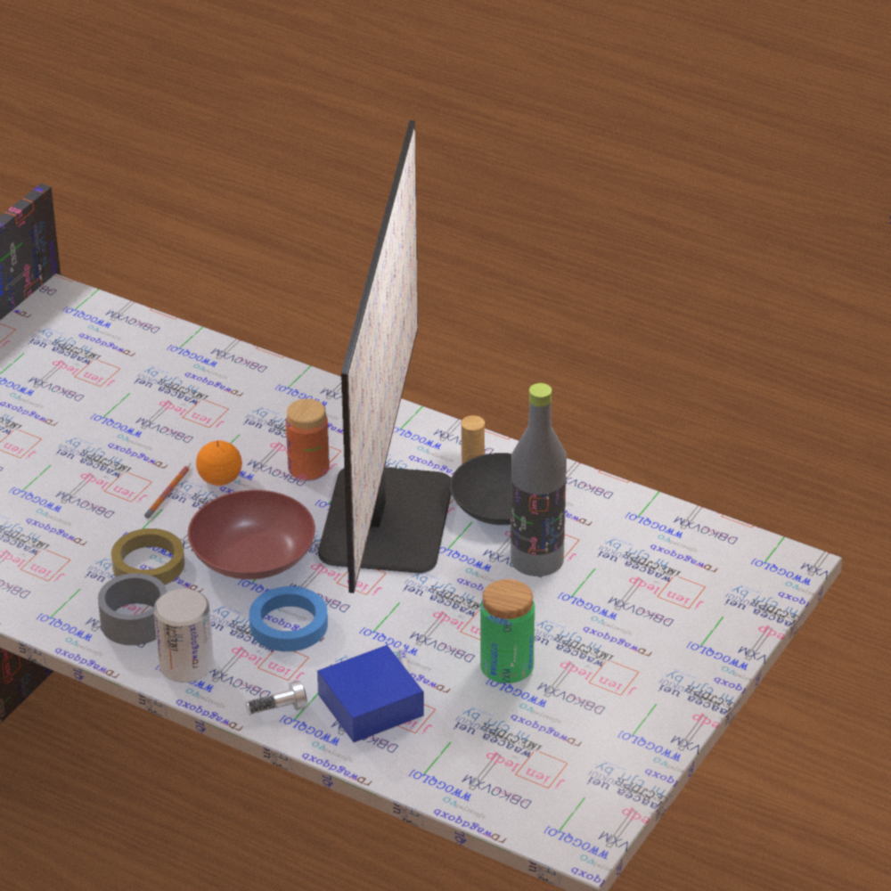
camera proximity the spot at [79, 213] vs the bottle located at [538, 492] ... The bottle located at [538, 492]
the spot at [274, 546] distance to camera ... 4.09 meters
the spot at [156, 502] z-depth ... 4.16 meters
range to the jar located at [307, 439] ... 4.15 meters
larger camera distance the spot at [870, 565] or the box located at [371, 693] ... The spot at [870, 565]
the spot at [156, 628] depth value ... 3.84 meters
the spot at [349, 574] observed depth ... 3.81 meters
the spot at [190, 596] depth (from camera) ... 3.85 meters
